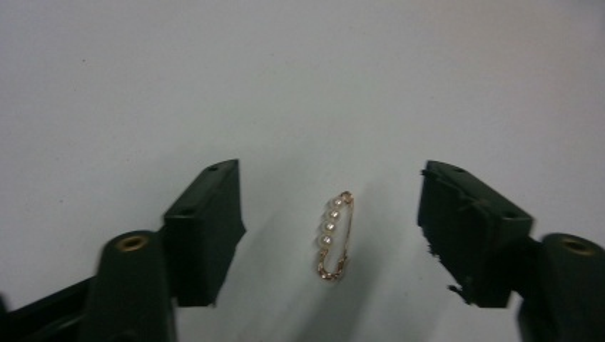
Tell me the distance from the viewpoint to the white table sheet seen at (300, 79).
17.3 centimeters
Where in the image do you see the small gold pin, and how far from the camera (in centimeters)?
(336, 235), 12.4 centimeters
